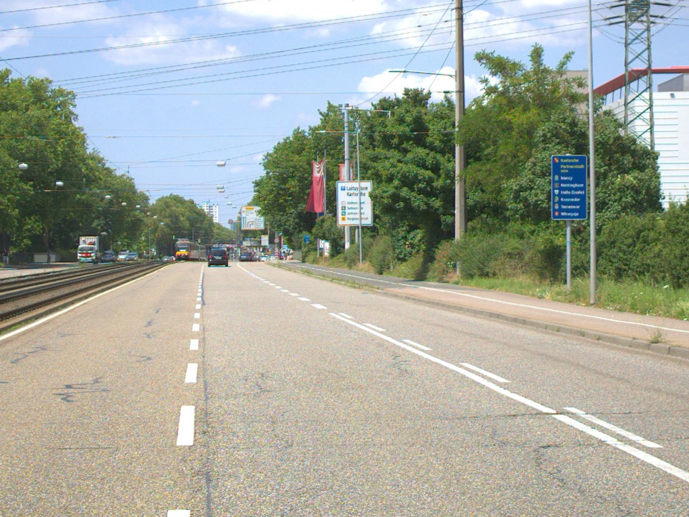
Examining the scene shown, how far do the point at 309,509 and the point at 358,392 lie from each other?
7.48m

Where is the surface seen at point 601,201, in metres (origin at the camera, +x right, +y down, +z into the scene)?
(7.23, -1.59, 46.49)

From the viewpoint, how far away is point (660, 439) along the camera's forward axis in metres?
13.0

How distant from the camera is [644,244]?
152 feet

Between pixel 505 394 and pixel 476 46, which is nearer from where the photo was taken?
pixel 505 394

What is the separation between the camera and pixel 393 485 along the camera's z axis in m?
10.5

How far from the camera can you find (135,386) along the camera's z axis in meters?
18.1

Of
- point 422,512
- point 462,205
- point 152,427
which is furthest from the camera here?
point 462,205

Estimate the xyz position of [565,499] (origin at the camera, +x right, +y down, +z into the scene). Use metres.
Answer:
(1.33, 1.44, 9.96)

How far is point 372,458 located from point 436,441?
1.02m

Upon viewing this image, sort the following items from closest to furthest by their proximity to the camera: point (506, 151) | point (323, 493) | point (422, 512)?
point (422, 512)
point (323, 493)
point (506, 151)

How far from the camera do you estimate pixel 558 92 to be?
6255cm

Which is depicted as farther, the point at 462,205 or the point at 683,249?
the point at 462,205

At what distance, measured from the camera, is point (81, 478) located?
1081cm

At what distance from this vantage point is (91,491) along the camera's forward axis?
10.3 m

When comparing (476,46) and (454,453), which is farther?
(476,46)

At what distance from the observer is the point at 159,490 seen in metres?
10.4

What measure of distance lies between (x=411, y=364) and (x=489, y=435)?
317 inches

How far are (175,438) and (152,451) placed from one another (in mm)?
615

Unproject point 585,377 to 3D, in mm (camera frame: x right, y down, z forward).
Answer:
(2753, 1355, 18878)

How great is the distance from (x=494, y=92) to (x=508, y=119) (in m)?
1.40

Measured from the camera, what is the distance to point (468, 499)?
391 inches

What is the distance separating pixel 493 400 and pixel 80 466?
19.0ft
